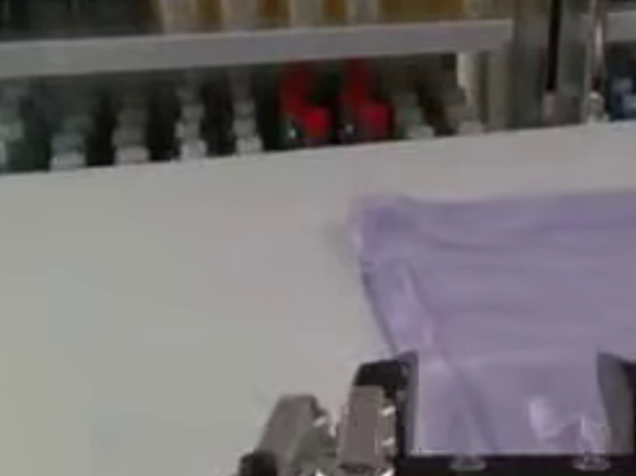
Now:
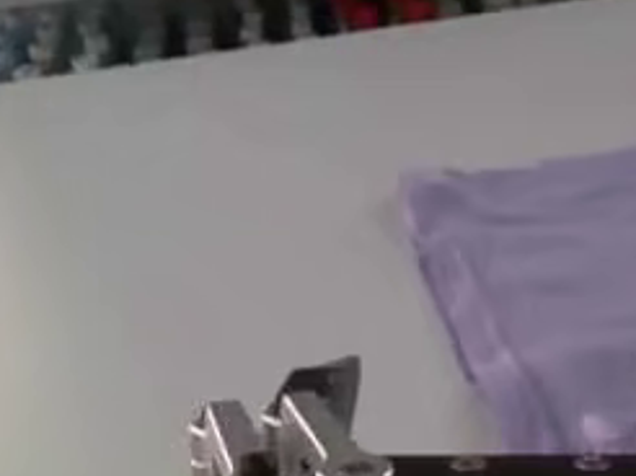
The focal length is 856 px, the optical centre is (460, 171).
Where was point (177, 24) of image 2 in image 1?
[107, 112]
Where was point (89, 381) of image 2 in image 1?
out of view
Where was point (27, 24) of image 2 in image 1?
out of view
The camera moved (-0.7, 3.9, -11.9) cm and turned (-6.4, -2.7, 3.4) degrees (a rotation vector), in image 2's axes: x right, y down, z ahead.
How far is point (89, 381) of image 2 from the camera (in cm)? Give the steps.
In image 1: out of view, so can't triangulate
Estimated depth ~ 34.7 cm
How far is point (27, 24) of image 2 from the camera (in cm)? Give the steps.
In image 1: out of view, so can't triangulate
Estimated depth ~ 122.2 cm
